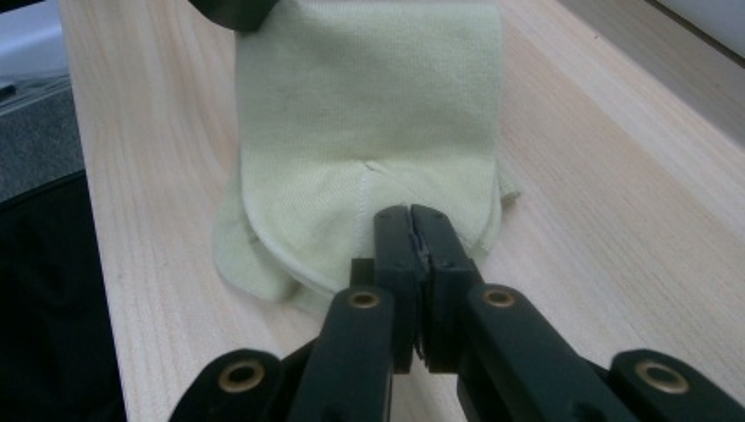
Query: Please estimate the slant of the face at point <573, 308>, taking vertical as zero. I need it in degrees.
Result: about 90°
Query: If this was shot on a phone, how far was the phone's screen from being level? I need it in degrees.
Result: about 26°
